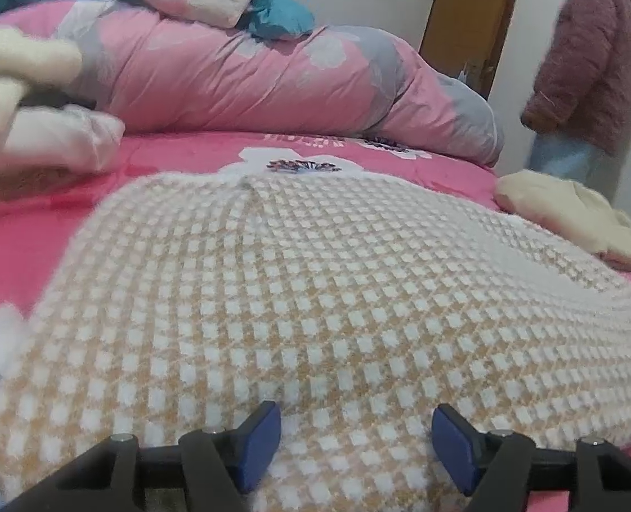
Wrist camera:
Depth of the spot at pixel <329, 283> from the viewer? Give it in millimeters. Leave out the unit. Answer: 211
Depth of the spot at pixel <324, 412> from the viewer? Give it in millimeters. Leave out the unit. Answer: 156
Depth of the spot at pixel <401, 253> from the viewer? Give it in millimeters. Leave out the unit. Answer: 242
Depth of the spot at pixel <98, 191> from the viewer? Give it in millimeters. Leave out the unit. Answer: 420
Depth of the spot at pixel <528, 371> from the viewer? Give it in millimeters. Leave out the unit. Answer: 171
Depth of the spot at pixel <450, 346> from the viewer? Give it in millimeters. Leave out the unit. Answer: 177
